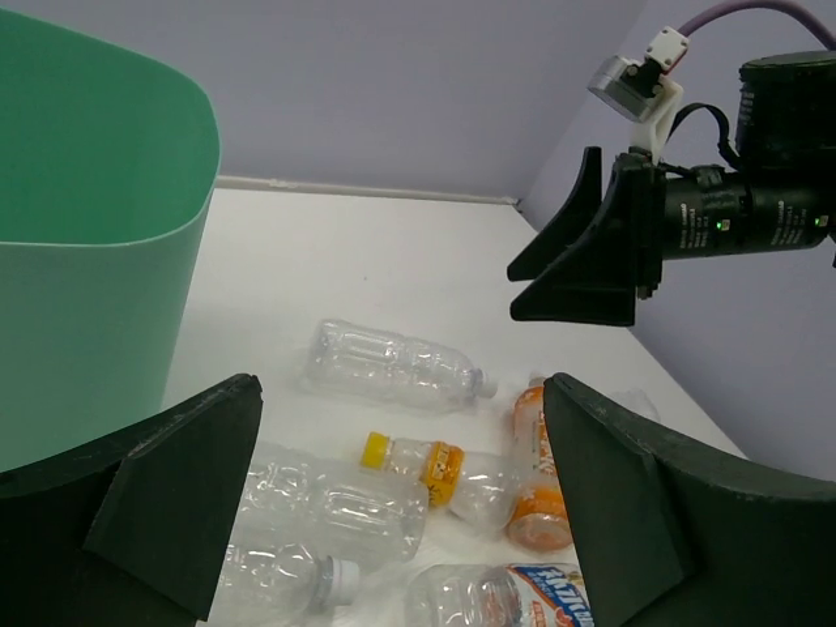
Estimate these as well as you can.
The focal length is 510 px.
Prompt: what sideways move puts the gripper in line with the orange-labelled bottle at pixel (538,528), in metres? Answer in a sentence.
Response: To line the gripper up with the orange-labelled bottle at pixel (538,528), it needs to move 0.116 metres to the right.

Prompt: Should the hand be moved left or right to match up with the white cap at pixel (344,591)? Answer in a sentence.
Response: The white cap at pixel (344,591) lies to the gripper's left.

Prompt: After going 0.03 metres forward, am I still short of the orange-labelled bottle at pixel (538,528)? (Y/N)
Response: Y

